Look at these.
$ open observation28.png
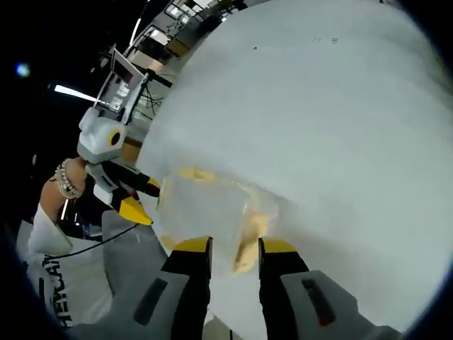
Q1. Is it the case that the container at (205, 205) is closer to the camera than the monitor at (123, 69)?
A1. Yep.

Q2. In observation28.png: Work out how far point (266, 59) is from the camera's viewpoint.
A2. 0.257 metres.

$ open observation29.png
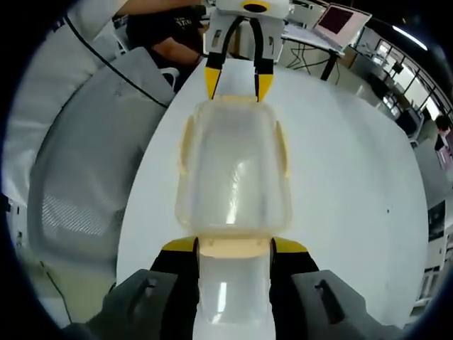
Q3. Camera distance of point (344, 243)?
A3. 0.184 metres.

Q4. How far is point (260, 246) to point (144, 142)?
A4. 0.299 metres.

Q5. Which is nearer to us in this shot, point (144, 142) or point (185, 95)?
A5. Point (144, 142).

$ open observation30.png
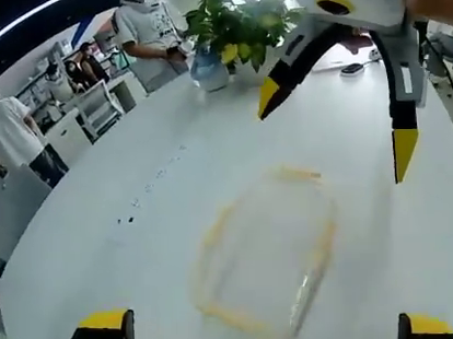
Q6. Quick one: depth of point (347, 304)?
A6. 0.188 metres.

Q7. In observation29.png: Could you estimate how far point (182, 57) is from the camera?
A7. 0.573 metres.

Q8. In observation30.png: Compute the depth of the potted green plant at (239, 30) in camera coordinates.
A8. 0.558 metres.

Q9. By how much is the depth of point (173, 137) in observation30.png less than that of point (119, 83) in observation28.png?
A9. 2.625 metres.

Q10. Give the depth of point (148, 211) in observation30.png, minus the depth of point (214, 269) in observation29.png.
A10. 0.231 metres.

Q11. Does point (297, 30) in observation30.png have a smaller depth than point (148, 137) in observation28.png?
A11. Yep.

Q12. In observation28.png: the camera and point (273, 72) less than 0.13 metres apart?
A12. Nope.

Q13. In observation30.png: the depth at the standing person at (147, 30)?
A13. 1.156 metres.

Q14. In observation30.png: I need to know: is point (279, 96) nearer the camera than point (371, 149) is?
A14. Yep.

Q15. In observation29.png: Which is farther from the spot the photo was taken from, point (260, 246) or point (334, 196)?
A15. Point (334, 196).

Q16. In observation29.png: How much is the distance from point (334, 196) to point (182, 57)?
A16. 0.816 metres.

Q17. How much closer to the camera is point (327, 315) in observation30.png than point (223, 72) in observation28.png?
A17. 0.155 metres.

